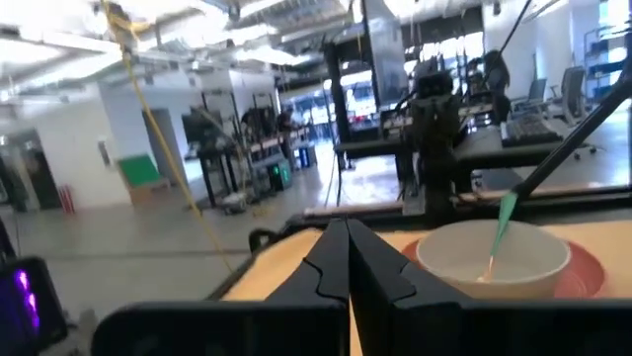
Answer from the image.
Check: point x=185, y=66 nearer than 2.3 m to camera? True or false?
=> False
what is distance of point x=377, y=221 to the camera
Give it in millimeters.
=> Around 757 mm
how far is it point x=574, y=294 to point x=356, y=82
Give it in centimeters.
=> Around 103.0 cm
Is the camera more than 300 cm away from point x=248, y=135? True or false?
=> True
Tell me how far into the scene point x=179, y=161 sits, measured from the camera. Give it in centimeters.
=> Around 556.0 cm
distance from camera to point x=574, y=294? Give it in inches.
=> Around 14.5 in
